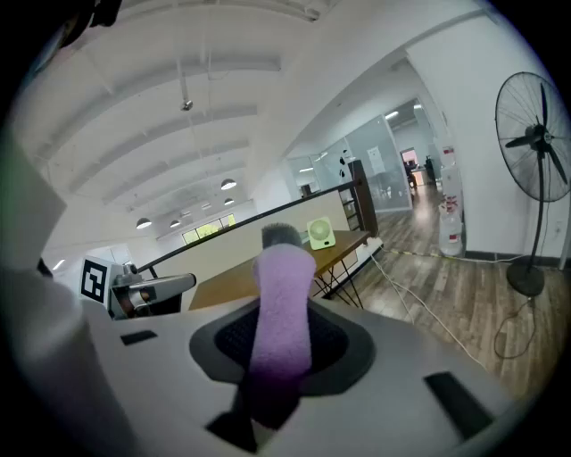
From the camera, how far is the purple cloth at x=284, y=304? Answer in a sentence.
The purple cloth at x=284, y=304 has a depth from the camera of 7.6 cm.
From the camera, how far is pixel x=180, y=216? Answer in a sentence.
Pixel x=180, y=216 has a depth from the camera of 521.0 cm.
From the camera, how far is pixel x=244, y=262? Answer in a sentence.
Pixel x=244, y=262 has a depth from the camera of 96.3 cm.
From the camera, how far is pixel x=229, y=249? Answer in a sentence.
Pixel x=229, y=249 has a depth from the camera of 94.0 cm.
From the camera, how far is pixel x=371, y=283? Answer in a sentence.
Pixel x=371, y=283 has a depth from the camera of 121.4 cm.
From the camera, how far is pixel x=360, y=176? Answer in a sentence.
Pixel x=360, y=176 has a depth from the camera of 164.3 cm.
